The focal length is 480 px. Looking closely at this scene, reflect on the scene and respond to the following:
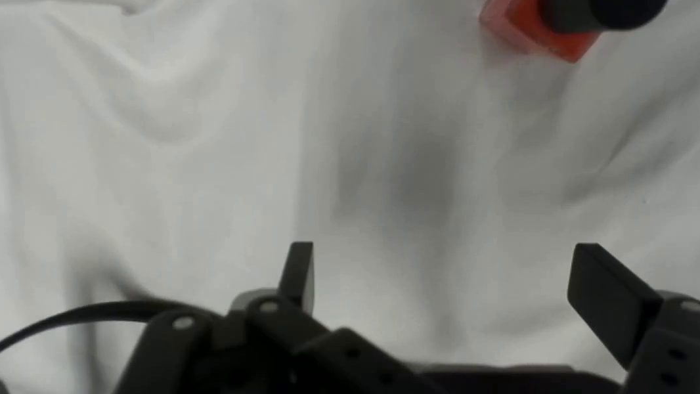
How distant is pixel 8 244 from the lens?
0.743ft

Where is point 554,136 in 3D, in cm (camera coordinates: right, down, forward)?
(8.1, -2.4, 19.0)

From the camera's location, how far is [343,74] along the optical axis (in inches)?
7.38

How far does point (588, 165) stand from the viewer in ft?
0.631

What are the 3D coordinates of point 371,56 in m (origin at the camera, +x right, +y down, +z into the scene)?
(0.008, -0.054, 0.184)

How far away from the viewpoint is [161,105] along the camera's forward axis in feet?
0.647

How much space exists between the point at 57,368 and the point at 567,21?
0.276 metres

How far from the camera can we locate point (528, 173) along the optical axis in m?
0.195

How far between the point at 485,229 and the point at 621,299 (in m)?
0.078

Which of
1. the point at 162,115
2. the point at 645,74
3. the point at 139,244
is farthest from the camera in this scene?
the point at 139,244

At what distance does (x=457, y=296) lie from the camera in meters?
0.218

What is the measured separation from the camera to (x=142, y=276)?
0.745ft

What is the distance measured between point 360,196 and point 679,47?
0.132 metres

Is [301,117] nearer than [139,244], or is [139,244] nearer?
[301,117]

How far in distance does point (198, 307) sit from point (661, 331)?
19.1 cm

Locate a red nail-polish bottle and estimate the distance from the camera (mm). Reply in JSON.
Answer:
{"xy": [532, 15], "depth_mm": 138}

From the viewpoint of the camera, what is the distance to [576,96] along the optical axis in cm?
18.3

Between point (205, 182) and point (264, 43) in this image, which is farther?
point (205, 182)
